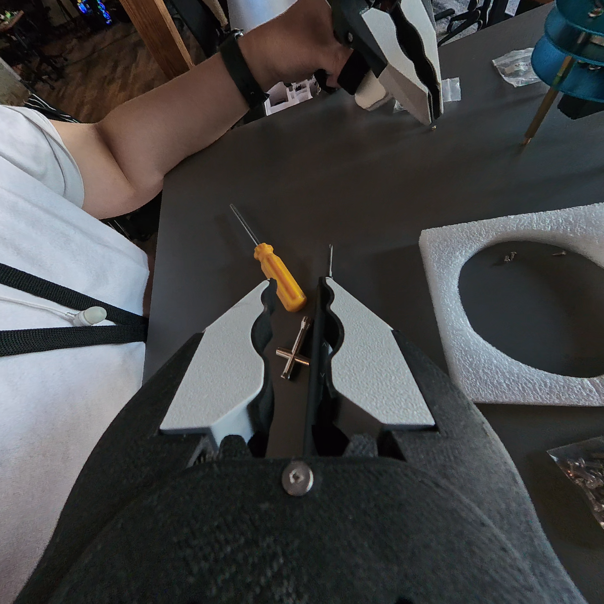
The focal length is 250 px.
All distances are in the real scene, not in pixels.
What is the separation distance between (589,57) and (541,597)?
0.253 metres

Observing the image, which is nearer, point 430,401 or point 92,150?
point 430,401

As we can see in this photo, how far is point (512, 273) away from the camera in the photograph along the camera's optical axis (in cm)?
16.9

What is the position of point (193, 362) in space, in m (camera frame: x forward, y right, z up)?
(0.082, -0.035, -0.019)

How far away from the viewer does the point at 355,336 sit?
3.63 inches

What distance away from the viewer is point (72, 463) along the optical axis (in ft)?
0.512

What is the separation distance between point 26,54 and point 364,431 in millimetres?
7612

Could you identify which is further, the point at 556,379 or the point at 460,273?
the point at 460,273

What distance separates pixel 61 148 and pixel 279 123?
234 millimetres

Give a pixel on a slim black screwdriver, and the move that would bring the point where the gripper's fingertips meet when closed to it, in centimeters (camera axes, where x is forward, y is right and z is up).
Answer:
(315, 359), offset (1.1, 1.0, -5.1)

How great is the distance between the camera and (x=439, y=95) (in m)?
0.232

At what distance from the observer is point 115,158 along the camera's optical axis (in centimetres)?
30.5

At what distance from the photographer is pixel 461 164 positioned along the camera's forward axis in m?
0.218

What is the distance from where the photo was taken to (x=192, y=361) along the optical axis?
8.2 cm

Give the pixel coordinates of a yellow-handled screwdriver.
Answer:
[281, 277]

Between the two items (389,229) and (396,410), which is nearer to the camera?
(396,410)

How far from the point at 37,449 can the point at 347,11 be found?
0.372m

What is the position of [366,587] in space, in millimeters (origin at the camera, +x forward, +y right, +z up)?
(38, 10, -43)

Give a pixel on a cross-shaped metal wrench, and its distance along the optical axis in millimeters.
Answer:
[292,354], 174 millimeters

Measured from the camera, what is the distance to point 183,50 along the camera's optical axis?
7.805 feet
